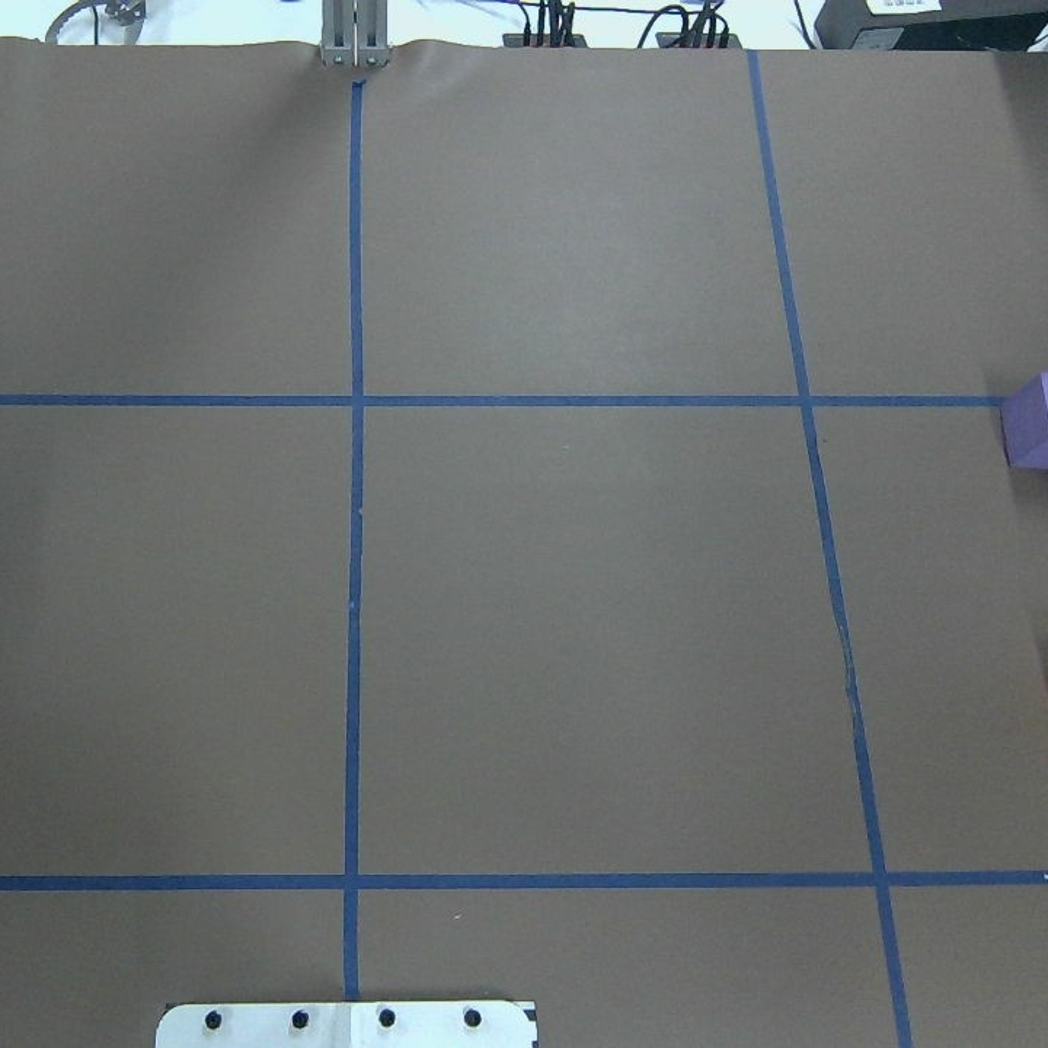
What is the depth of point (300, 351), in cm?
92.0
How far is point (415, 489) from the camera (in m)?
0.868
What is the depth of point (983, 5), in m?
1.136
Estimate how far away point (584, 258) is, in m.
0.957
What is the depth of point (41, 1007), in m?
0.725
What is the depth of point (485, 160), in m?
0.993
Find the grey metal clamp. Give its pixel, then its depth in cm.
(128, 15), 118.3 cm
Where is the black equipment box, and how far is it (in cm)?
(1023, 26), 115.9 cm
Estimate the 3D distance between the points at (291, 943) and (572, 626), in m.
0.325
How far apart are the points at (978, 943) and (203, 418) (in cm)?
73.4
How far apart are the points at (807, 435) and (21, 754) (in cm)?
70.9
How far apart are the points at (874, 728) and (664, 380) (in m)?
0.336
